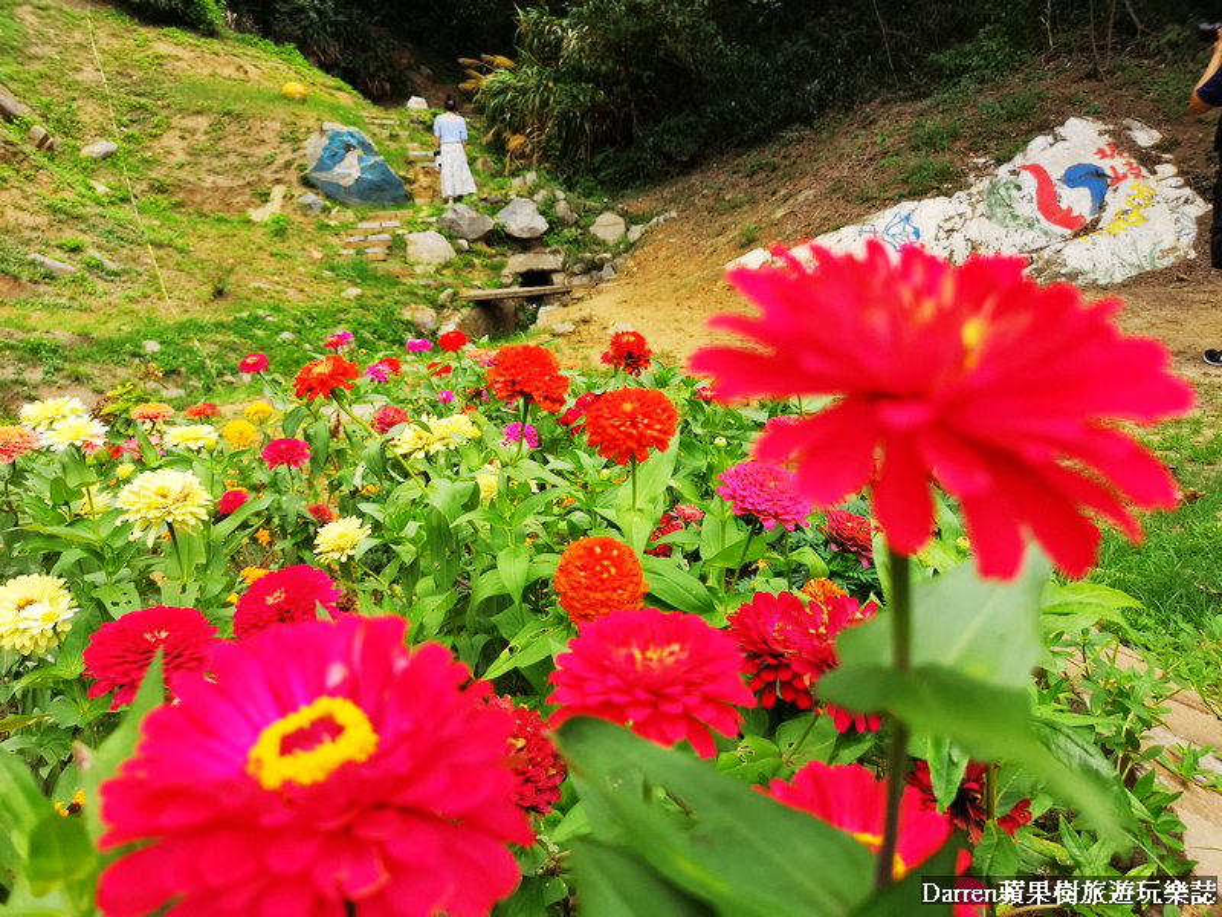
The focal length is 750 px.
- Check which is bigger: the yellow flower center at (312, 743) or the large red flower in foreground at (953, 398).
a: the large red flower in foreground b: the yellow flower center
- a
- If I'm looking through this camera, how far away is the yellow flower center at (312, 743)?
a: 97 millimetres b: 61 millimetres c: 155 millimetres
- c
